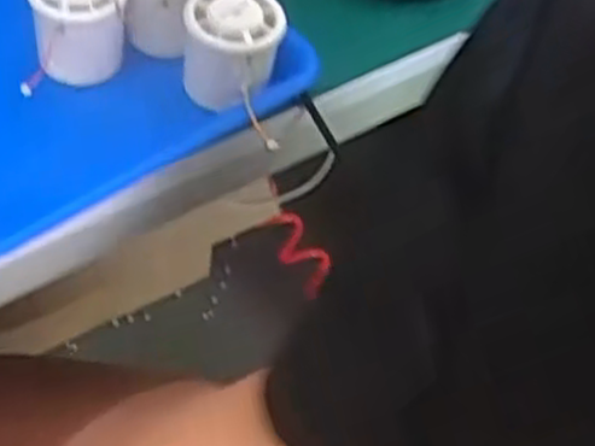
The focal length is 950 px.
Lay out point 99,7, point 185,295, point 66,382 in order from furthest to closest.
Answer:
point 185,295 > point 66,382 > point 99,7

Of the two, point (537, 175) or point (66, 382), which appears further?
point (66, 382)

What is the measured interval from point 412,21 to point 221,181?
0.172 meters

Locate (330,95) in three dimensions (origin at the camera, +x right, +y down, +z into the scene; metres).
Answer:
(0.020, -0.078, 0.586)

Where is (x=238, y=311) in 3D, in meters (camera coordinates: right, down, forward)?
(-0.082, 0.121, 1.313)

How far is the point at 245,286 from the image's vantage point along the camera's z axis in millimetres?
1314

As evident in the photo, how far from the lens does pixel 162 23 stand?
0.546m

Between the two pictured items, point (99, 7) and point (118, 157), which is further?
point (118, 157)

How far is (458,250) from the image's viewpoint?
12.18 inches

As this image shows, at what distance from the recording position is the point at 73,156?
917 mm

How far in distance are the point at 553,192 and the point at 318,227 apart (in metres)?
0.990

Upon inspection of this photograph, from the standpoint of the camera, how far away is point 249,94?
1.792 feet

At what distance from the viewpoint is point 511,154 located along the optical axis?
0.294 m

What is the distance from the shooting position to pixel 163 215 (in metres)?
0.572

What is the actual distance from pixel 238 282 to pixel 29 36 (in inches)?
22.11

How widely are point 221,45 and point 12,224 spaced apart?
483 mm

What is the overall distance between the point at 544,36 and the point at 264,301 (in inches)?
41.72

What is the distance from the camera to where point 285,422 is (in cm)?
43.5

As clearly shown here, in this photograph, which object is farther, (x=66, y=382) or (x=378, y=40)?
(x=66, y=382)

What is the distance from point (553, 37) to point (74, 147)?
697 mm

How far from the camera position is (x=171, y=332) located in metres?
1.284

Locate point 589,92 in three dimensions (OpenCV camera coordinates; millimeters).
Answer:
(83, -38, 278)

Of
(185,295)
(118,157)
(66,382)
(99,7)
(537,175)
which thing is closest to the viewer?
(537,175)
